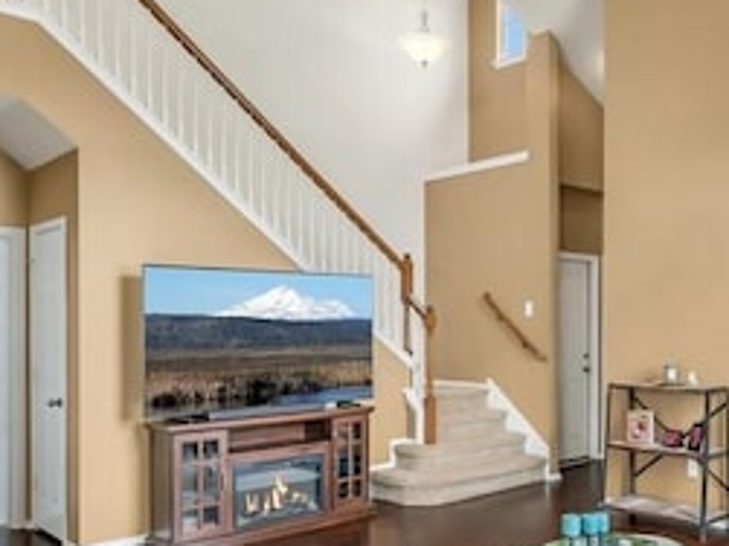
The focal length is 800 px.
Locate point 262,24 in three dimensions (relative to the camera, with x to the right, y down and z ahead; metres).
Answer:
(-0.79, -2.15, 7.65)

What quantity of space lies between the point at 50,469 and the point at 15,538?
48 centimetres

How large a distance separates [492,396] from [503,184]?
1.96 m

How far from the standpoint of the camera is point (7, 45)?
5.04m

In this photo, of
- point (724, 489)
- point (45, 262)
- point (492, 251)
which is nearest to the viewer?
point (724, 489)

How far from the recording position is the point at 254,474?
17.6 feet

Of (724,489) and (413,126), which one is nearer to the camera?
(724,489)

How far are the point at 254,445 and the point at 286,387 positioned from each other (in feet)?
1.46

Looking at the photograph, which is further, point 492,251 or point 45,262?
point 492,251

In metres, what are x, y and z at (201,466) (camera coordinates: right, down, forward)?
(-0.94, 1.19, 5.12)

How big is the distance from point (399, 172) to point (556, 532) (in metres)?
4.20

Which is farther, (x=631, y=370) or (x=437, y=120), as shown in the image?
(x=437, y=120)

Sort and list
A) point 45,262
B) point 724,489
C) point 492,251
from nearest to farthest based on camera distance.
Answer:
point 724,489, point 45,262, point 492,251

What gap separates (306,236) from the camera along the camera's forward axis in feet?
21.2

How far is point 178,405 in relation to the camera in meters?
5.23

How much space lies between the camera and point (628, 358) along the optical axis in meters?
5.39

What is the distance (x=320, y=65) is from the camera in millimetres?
7910

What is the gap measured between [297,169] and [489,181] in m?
1.92

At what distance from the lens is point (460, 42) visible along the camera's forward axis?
8656 millimetres

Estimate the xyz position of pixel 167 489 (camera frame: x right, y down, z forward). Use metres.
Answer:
(-1.12, 1.31, 5.05)

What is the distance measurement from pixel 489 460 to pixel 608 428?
1396mm

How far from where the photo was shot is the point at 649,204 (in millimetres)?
5316

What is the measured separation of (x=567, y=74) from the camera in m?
7.27
